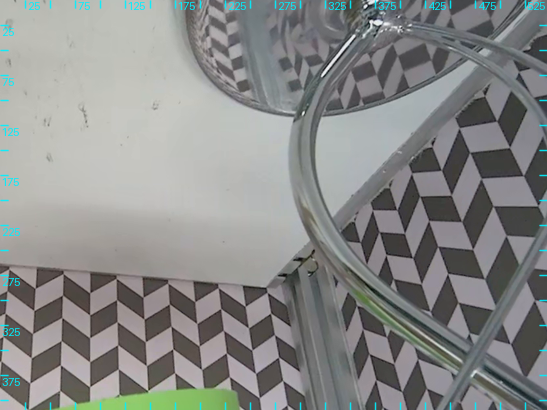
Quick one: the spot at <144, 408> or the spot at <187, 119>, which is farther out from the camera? The spot at <187, 119>.
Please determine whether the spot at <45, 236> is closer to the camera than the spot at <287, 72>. No.
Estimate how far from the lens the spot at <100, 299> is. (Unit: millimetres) 477 mm.
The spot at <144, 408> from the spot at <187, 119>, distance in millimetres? 207 mm.
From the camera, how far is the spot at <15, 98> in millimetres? 281 mm.
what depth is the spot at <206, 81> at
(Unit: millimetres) 304 mm.
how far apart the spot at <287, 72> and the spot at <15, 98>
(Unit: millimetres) 146 mm.
